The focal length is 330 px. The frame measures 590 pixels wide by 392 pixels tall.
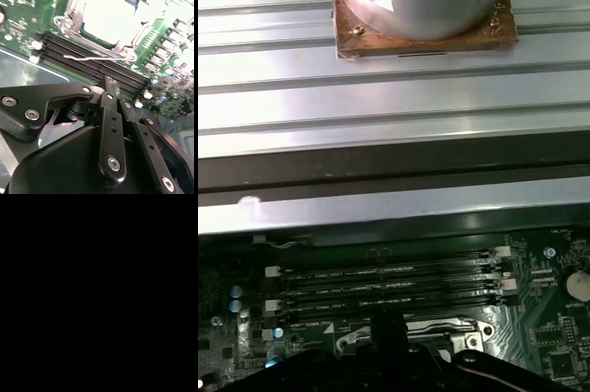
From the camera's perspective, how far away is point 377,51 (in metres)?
0.280

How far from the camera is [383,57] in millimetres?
285

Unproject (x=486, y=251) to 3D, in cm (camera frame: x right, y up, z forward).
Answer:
(6.3, -3.8, 22.6)

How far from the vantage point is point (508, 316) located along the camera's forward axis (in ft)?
0.725

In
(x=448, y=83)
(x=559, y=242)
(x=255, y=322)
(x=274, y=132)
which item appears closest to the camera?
(x=255, y=322)

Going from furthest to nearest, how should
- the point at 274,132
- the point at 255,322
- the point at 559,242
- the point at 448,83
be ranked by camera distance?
the point at 448,83, the point at 274,132, the point at 559,242, the point at 255,322

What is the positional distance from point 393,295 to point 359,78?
18.0cm

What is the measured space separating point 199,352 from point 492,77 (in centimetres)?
30.8

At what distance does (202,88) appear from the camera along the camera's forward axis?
261mm

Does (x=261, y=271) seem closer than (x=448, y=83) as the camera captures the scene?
Yes

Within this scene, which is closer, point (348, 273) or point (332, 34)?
point (348, 273)

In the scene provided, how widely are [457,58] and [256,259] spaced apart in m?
0.236

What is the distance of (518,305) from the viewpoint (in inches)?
8.81

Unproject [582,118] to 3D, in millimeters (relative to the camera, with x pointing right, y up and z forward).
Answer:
(159, 65, 286)

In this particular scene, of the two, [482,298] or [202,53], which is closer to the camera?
[482,298]

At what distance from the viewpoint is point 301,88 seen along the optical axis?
27.0 cm

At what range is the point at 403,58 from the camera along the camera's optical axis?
28.6cm

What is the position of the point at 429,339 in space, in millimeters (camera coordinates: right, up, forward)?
(23, -93, 209)

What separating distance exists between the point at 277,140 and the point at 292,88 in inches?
1.92

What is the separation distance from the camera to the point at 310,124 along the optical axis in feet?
0.862

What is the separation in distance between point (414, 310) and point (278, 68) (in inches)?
8.85

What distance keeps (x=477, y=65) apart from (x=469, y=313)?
207mm

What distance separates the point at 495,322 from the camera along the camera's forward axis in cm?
21.9
